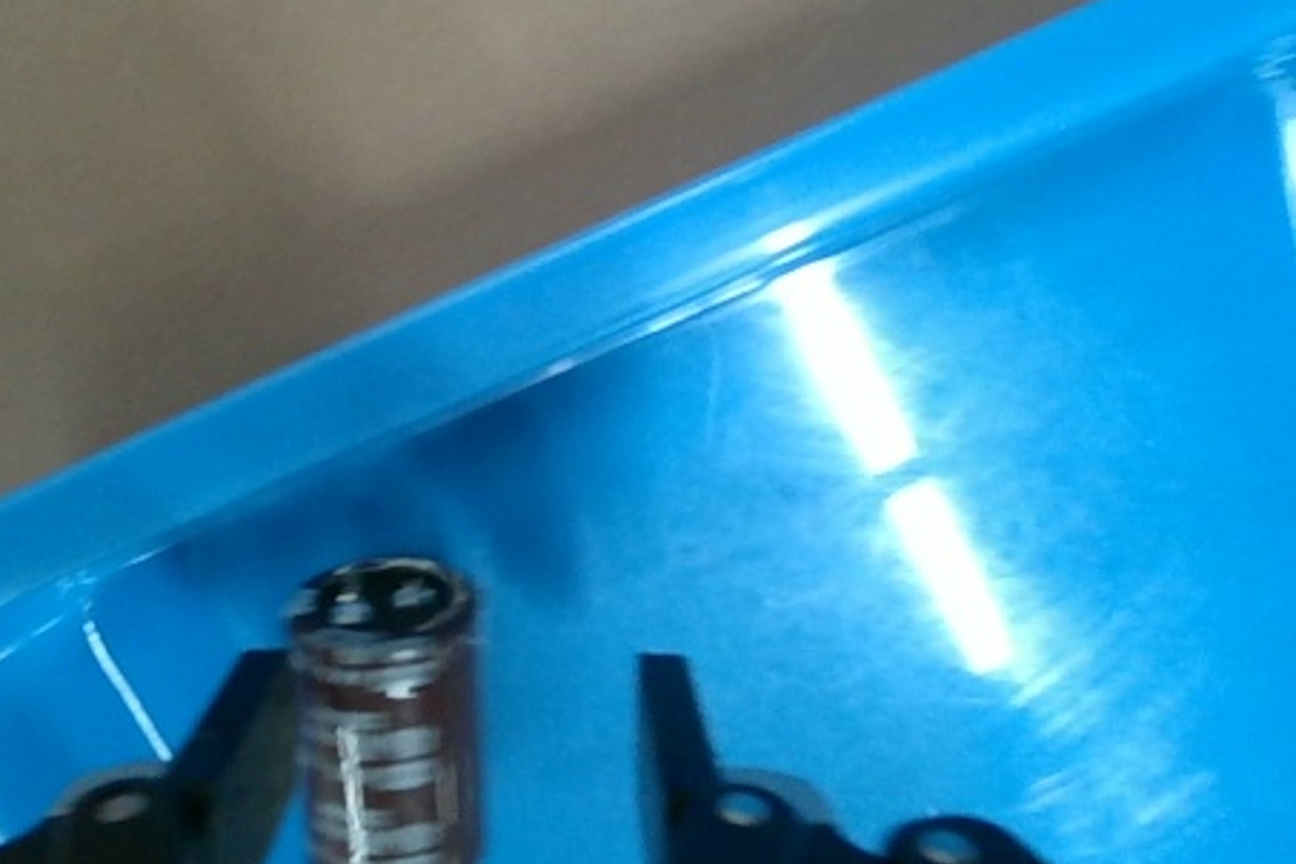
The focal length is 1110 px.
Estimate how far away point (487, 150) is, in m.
0.170
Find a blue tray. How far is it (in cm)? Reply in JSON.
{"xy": [808, 204], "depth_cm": 13.7}
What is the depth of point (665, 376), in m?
0.171
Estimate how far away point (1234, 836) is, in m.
0.194
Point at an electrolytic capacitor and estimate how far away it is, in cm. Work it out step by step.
Location: (384, 759)
Opposite edges: (298, 737), (478, 732)
Apparent span = √((478 - 298)² + (737 - 732)²) = 180 px
Physical span ≈ 2.5 cm
Depth = focal length · physical span / apparent span = 1110 · 2.5 / 180 = 15.4 cm
